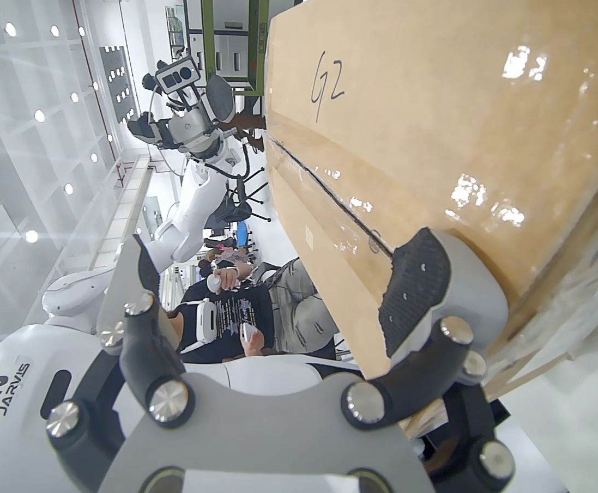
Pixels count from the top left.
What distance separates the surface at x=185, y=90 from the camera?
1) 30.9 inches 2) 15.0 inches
2
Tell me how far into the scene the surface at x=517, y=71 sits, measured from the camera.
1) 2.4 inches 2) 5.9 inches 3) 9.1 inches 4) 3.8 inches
1
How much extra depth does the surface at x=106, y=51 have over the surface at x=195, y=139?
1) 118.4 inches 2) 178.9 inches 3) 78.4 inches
2
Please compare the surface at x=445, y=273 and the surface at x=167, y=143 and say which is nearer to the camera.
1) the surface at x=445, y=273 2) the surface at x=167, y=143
1
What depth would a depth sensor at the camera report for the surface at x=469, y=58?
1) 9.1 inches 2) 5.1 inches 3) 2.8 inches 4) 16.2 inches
3
